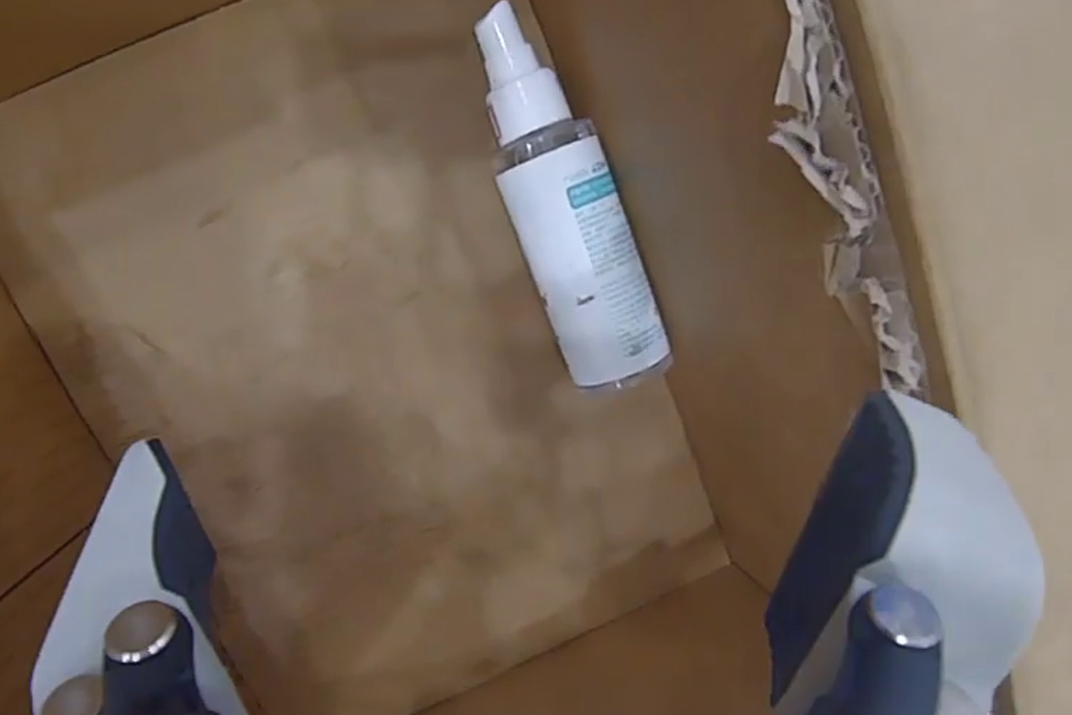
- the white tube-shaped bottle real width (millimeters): 39
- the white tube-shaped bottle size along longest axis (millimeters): 142
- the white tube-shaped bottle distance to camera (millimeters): 234
